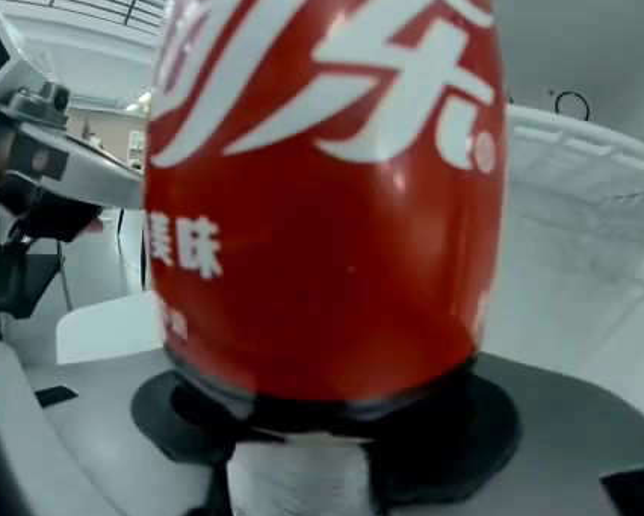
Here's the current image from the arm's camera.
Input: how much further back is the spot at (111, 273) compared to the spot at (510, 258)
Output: about 136.1 cm
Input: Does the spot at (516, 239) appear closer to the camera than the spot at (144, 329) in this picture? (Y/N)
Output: Y
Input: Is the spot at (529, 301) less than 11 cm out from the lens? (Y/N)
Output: N
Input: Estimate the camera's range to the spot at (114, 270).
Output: about 164.6 cm
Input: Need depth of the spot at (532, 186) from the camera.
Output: about 20.7 cm
